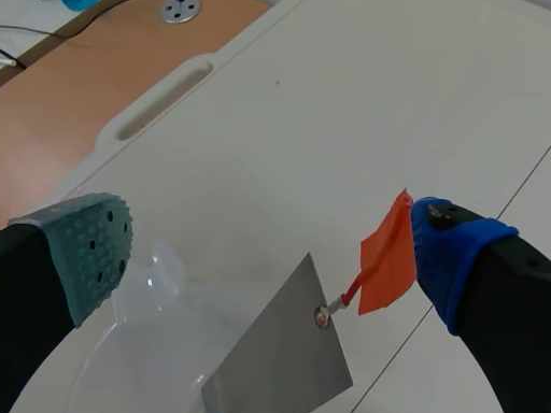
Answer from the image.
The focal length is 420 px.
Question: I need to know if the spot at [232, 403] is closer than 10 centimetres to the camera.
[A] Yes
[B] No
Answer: B

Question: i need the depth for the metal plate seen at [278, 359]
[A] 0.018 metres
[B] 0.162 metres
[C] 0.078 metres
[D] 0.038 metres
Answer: B

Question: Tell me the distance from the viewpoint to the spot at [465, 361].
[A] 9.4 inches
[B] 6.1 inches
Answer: A

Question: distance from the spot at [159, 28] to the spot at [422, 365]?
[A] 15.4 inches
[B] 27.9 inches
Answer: B

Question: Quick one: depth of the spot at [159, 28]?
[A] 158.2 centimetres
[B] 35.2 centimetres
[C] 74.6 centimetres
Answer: C

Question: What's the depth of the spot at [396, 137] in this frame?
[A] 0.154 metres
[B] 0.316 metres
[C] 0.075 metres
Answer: B

